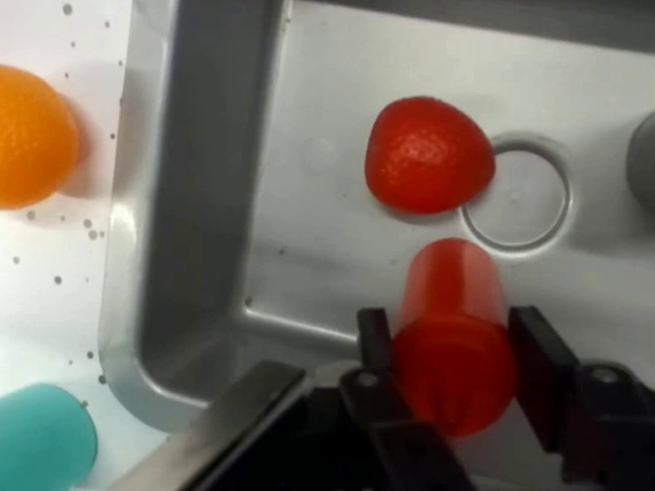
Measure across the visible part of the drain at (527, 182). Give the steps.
Actual size ≈ 4.3 cm
Edge pixels: (496, 247), (546, 145)
Size in the image = √((546 − 496)² + (247 − 145)²) = 114 px
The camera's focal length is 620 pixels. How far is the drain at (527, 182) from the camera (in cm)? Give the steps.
Depth = focal length × actual size ÷ size in the image = 620 × 4.3 ÷ 114 = 23.4 cm
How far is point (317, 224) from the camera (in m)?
0.26
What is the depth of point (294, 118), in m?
0.25
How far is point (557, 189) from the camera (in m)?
0.24
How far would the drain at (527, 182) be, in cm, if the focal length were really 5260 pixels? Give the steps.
Depth = focal length × actual size ÷ size in the image = 5260 × 4.3 ÷ 114 = 198.4 cm
